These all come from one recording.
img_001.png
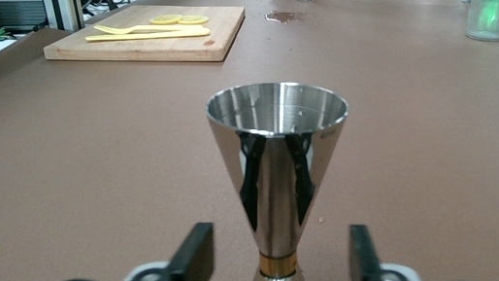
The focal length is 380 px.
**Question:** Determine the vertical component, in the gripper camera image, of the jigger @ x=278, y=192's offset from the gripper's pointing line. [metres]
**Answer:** 0.037 metres up

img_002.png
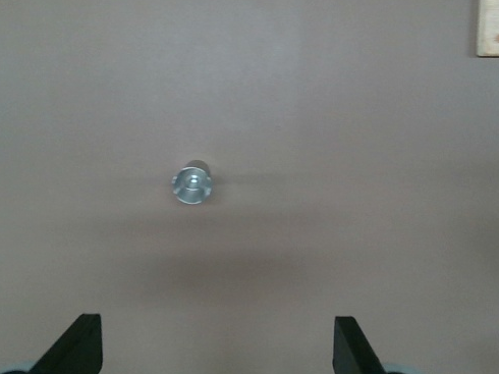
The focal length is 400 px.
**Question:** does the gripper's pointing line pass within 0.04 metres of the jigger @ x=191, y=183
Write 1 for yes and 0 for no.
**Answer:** 0

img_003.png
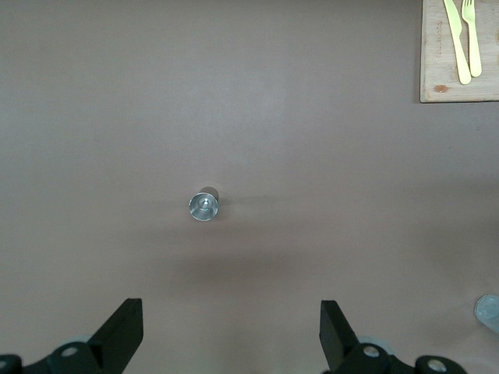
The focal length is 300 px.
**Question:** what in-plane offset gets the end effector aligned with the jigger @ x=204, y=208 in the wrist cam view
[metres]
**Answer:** 0.072 metres left and 0.002 metres up

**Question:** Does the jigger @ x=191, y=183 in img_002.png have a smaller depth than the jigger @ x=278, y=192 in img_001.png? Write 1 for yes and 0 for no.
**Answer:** 0

